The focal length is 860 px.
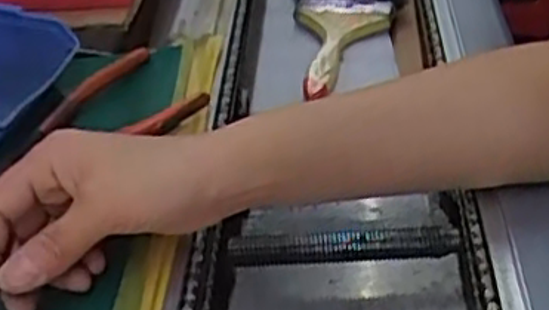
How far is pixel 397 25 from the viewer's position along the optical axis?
83.2 centimetres

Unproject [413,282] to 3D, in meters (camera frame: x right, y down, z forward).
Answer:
(0.092, 0.085, 0.567)

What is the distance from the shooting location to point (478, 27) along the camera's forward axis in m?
0.620

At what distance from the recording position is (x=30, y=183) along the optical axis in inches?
15.95

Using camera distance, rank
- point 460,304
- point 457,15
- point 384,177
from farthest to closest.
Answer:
1. point 457,15
2. point 460,304
3. point 384,177

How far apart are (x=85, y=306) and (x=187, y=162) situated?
3.24 inches

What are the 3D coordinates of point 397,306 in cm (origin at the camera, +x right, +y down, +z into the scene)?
(7.9, 9.7, 55.2)

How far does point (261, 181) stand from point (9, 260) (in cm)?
11.9

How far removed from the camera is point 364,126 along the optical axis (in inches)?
16.76

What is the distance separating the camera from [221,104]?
0.562 metres

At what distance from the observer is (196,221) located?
42.1 centimetres

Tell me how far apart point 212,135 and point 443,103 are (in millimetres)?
118

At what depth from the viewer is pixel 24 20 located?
57.8 centimetres

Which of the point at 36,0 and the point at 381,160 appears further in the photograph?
the point at 36,0

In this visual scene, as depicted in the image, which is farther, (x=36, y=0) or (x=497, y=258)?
(x=36, y=0)

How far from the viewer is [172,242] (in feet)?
1.422

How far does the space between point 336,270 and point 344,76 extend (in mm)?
260

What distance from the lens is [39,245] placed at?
38.9cm

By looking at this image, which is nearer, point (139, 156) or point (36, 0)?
point (139, 156)

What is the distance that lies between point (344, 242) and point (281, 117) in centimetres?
14.2

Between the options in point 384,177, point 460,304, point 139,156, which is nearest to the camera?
point 139,156

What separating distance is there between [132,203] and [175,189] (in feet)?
0.067

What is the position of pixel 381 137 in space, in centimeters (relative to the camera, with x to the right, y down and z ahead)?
(5.3, -0.9, 42.6)
